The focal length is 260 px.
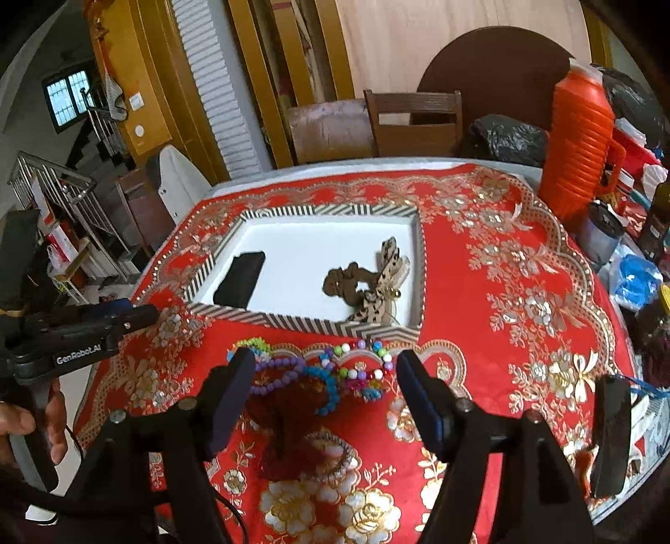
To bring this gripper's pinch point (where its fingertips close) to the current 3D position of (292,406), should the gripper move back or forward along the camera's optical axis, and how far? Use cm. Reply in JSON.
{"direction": "forward", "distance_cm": 11.0}

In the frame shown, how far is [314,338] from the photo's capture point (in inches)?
11.99

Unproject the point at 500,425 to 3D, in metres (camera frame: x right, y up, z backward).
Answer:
(0.059, -0.047, -0.061)

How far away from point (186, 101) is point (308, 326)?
1263 mm

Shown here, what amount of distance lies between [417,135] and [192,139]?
104.5cm

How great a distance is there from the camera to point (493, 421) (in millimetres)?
63

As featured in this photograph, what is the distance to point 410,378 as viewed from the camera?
0.310ft

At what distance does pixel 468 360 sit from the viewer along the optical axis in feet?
0.800

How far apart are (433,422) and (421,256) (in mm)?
290

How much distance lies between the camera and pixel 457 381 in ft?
0.763

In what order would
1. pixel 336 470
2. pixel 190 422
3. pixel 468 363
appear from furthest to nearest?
pixel 468 363, pixel 336 470, pixel 190 422

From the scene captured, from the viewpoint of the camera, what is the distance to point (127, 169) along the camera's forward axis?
7.877 feet

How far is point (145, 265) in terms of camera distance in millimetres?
1985

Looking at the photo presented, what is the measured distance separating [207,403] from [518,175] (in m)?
0.778

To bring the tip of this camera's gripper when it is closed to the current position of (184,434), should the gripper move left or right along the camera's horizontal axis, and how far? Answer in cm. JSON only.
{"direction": "left", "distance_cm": 4.3}

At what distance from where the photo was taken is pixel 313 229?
17.61 inches

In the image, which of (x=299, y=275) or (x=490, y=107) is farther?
(x=490, y=107)

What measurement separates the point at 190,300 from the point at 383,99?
93.9 centimetres

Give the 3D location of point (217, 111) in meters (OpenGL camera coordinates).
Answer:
(-0.506, 0.832, -0.938)

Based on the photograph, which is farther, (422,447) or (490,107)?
(490,107)

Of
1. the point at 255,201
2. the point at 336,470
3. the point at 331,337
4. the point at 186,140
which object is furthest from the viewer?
the point at 186,140

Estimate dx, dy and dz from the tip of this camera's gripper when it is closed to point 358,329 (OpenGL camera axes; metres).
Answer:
(0.036, -0.009, -0.141)

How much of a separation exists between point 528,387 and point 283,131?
1.238 metres

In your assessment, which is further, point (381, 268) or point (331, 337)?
point (381, 268)

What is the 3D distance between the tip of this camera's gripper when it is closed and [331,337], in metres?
0.173

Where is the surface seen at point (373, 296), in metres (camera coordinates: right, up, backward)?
(0.055, -0.011, -0.280)

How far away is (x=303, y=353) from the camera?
11.55 inches
